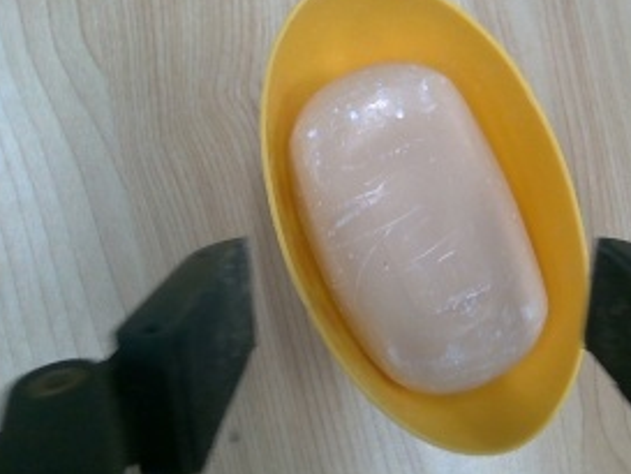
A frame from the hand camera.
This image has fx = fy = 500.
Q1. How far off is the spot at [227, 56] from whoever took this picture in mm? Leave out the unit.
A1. 182

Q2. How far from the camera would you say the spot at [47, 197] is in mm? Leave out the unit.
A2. 183

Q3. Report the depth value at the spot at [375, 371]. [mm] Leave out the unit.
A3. 138

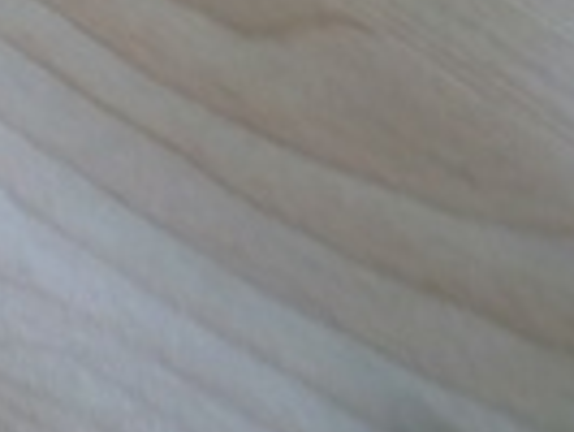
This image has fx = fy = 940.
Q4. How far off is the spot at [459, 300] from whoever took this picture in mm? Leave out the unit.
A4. 131

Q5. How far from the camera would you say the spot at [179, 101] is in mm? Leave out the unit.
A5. 137

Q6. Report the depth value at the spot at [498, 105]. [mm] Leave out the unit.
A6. 147

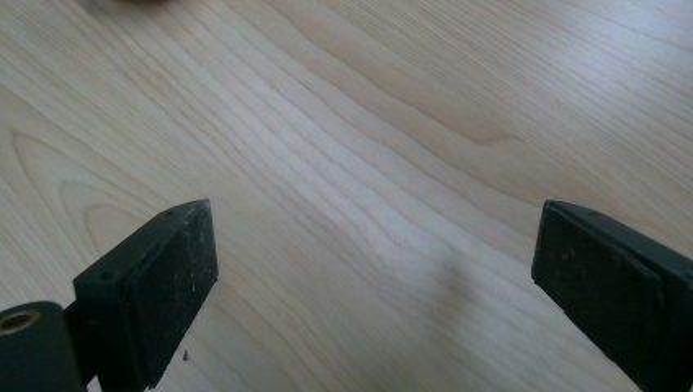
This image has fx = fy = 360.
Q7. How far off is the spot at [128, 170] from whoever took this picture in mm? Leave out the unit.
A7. 136

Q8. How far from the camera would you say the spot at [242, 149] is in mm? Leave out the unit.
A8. 139

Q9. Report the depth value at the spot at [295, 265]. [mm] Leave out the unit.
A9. 126

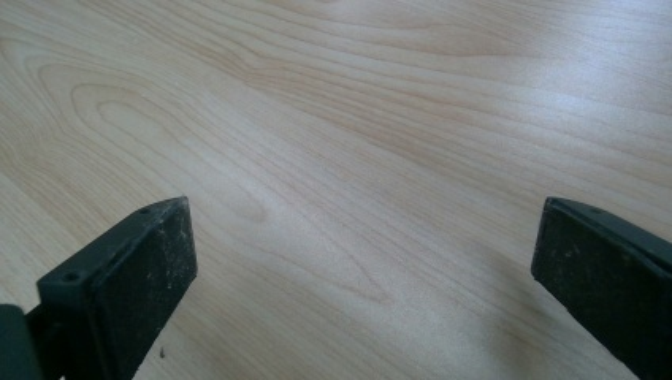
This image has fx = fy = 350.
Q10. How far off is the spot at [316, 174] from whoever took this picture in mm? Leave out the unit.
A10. 129

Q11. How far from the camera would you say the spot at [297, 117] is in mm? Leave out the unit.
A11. 145

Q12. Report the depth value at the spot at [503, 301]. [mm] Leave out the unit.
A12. 101

